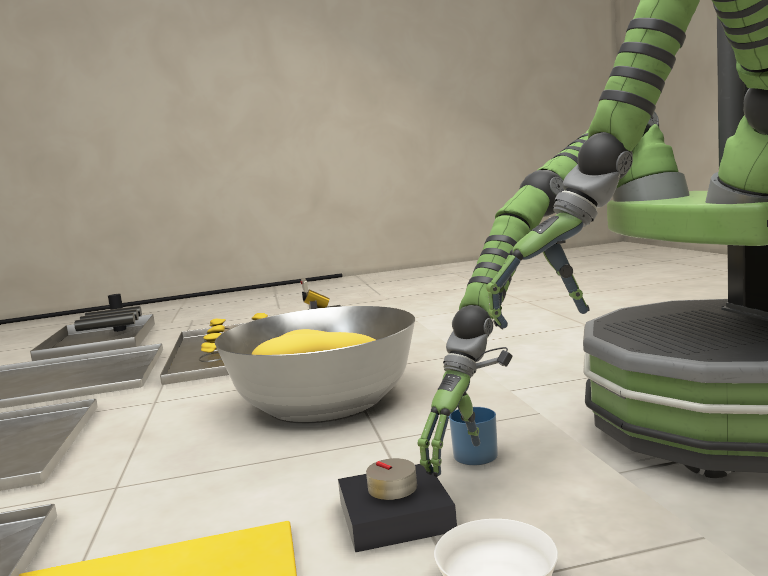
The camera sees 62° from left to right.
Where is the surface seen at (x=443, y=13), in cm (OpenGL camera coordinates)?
(42.8, 197.5, -463.7)

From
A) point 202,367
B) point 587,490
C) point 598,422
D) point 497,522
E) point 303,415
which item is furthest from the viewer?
point 202,367

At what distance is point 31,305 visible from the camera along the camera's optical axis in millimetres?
4354

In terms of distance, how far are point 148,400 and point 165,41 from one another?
3097mm

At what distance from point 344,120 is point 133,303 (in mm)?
1929

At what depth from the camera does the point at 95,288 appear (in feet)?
14.506

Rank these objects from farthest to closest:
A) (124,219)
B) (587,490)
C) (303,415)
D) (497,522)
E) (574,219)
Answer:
1. (124,219)
2. (303,415)
3. (587,490)
4. (497,522)
5. (574,219)

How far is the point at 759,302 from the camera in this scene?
60.21 inches

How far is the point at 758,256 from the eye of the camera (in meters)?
1.514

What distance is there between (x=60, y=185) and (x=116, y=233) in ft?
1.519

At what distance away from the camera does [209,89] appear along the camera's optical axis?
172.82 inches

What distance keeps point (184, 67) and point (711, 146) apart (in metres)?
3.473

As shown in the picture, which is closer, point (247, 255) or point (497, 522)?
point (497, 522)

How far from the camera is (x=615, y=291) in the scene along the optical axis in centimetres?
327.9

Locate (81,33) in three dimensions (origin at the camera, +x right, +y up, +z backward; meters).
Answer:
(-1.963, 1.652, -4.184)

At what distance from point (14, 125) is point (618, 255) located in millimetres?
4118

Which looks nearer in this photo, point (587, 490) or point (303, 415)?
point (587, 490)

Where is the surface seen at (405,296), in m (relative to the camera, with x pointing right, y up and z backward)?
(0.124, -0.049, -3.719)

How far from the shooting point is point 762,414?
123.8cm

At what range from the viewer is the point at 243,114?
445.7cm

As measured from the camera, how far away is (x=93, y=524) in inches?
49.91

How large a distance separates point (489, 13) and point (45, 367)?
3.796 m

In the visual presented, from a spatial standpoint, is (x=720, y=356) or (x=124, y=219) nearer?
(x=720, y=356)
